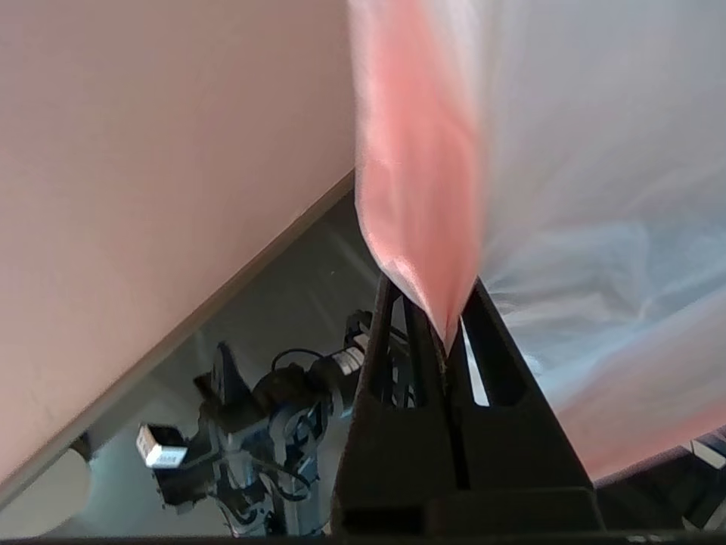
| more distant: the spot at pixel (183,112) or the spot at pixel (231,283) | spot at pixel (231,283) |
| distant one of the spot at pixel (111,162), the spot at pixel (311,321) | spot at pixel (311,321) |
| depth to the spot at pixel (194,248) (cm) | 67.3 |
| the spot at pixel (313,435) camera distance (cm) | 56.5 |
